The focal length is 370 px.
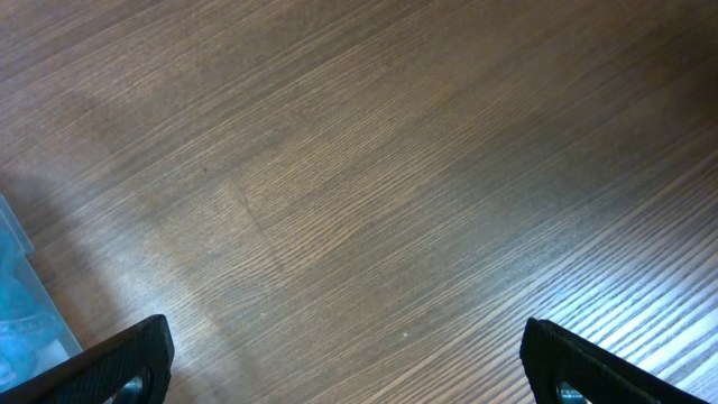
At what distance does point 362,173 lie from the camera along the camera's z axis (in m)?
0.314

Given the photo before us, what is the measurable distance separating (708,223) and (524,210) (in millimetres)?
164

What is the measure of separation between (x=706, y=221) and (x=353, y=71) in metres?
0.337

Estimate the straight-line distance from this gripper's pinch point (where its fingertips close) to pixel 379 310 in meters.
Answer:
0.219

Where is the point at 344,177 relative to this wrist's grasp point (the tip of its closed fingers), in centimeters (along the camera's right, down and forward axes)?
(-0.9, -5.4, 21.9)

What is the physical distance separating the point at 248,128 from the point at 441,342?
24.6cm

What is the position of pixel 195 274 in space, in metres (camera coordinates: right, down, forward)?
(-0.134, 0.062, 0.305)

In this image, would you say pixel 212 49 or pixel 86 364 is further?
pixel 212 49

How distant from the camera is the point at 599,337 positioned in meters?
0.307

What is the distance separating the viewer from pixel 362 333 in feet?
0.996

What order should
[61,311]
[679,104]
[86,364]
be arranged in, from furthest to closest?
[679,104], [61,311], [86,364]

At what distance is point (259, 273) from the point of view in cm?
30.6

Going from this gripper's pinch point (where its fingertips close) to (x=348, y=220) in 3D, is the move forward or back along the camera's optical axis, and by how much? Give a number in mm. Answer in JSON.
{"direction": "forward", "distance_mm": 216}

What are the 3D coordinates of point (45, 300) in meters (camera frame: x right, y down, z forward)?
(-0.253, 0.081, 0.293)

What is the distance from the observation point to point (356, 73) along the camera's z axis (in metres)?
0.322

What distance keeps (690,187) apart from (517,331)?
20.1cm

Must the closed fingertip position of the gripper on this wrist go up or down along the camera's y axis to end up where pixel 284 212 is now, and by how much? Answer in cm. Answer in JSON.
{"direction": "up", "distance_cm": 2.5}

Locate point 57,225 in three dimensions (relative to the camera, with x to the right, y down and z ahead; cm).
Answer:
(-25.3, 2.1, 30.6)

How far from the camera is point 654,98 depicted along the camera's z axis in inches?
12.82

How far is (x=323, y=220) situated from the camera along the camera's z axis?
1.019 feet

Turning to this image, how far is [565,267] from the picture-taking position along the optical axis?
1.021 feet

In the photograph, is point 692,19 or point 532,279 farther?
point 692,19

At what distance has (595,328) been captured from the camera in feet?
1.008

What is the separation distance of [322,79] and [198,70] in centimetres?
11.0

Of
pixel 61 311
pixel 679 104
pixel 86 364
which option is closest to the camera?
pixel 86 364

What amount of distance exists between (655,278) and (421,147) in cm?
23.3

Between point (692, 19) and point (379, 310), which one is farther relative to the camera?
point (692, 19)
